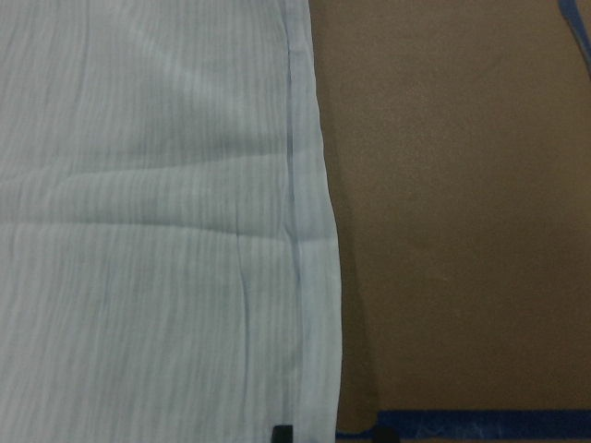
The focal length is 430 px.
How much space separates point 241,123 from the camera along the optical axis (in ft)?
0.705

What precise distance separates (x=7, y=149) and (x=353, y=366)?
0.202 m

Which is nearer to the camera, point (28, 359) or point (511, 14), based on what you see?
point (28, 359)

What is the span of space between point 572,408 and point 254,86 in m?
0.199

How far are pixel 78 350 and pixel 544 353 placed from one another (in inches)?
7.35

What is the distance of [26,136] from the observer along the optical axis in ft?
0.726

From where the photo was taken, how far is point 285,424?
0.161 metres

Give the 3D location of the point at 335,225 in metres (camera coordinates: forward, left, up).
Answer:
(0.189, -0.017, -0.002)

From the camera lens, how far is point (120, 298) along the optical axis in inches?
7.26

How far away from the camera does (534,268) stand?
7.04 inches

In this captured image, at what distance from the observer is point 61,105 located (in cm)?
22.8

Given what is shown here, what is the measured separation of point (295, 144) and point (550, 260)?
0.124 m

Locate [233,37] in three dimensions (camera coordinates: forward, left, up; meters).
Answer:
(0.239, 0.036, 0.102)

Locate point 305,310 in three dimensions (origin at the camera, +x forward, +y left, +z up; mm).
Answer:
(176, -4, -37)

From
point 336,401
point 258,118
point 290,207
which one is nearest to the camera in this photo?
point 336,401

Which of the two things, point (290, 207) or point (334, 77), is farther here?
point (334, 77)

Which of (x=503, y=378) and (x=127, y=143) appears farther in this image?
(x=127, y=143)

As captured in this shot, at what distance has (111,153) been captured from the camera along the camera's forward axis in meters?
0.214

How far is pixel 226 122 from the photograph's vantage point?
0.708 ft

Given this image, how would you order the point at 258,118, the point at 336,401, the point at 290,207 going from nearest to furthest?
the point at 336,401 → the point at 290,207 → the point at 258,118

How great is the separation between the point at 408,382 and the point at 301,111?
0.134m

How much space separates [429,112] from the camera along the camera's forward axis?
0.213m

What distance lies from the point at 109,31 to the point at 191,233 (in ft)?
0.457
